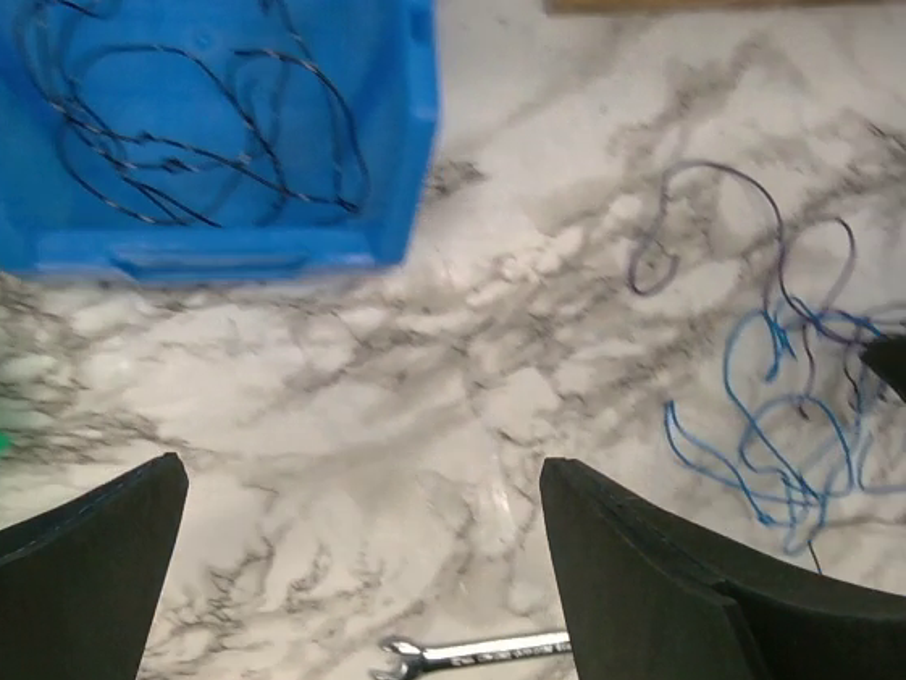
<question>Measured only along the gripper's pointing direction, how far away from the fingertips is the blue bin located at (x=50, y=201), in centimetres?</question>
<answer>13.4cm along the approach axis.</answer>
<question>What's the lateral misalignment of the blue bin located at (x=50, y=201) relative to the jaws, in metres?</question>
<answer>Probably 0.127m left.</answer>
